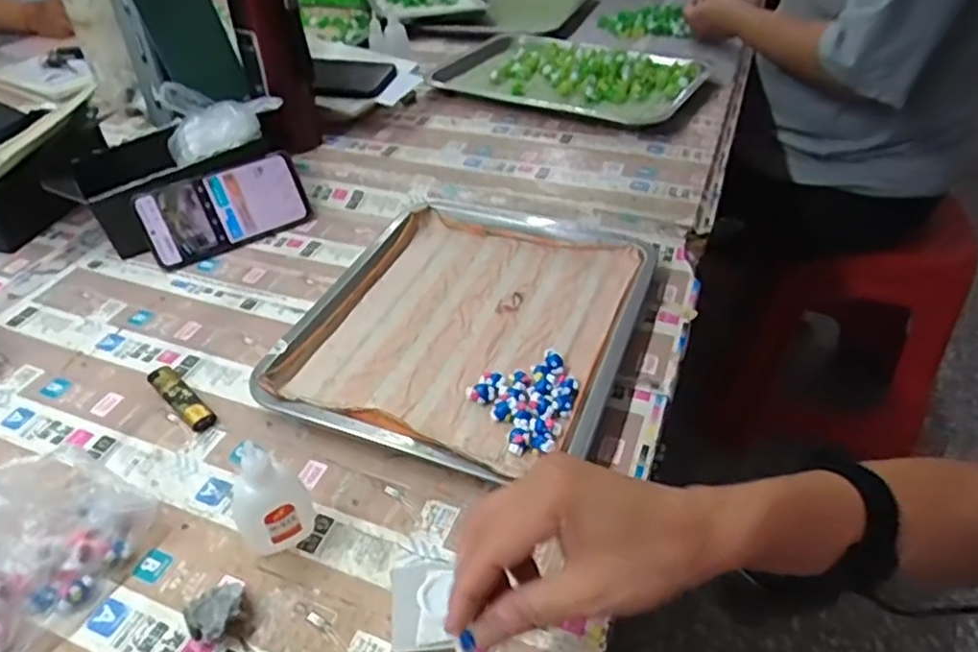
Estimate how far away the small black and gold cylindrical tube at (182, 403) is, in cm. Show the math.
Opposite edges: (154, 369), (209, 428)
True span parallel to the image plane ≈ 6.4 cm
Apparent span = √((209 − 154)² + (428 − 369)²) = 81 px
Focal length ≈ 660 px
Depth = focal length × true span / apparent span = 660 × 6.4 / 81 = 52.1 cm
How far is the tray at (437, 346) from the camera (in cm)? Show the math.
Opposite edges: (269, 351), (586, 454)
True span parallel to the image plane ≈ 29.2 cm
Apparent span = √((586 − 269)² + (454 − 351)²) = 333 px
Depth = focal length × true span / apparent span = 660 × 29.2 / 333 = 57.9 cm
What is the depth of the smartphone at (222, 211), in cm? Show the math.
Opposite edges: (145, 235), (302, 183)
True span parallel to the image plane ≈ 17.3 cm
Apparent span = √((302 − 145)² + (235 − 183)²) = 165 px
Depth = focal length × true span / apparent span = 660 × 17.3 / 165 = 69.2 cm
